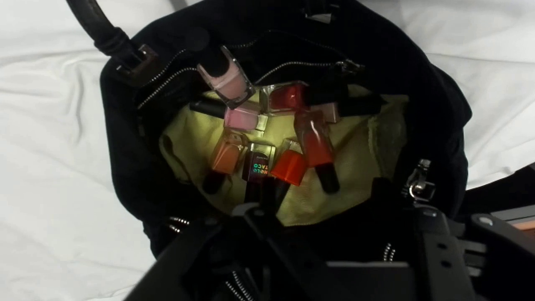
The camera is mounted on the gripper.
Tell me if the red bottle at (311, 128) is wider than 0.64 inches. Write 1 for yes and 0 for no. Answer: 1
How long is the red bottle at (311, 128) from one end to the other? Reply in plain English. Answer: From one end to the other, the red bottle at (311, 128) is roughly 3.3 inches.
I'd like the distance from the camera to the red bottle at (311, 128). Reply in plain English. Answer: In this image, the depth of the red bottle at (311, 128) is roughly 11.4 inches.
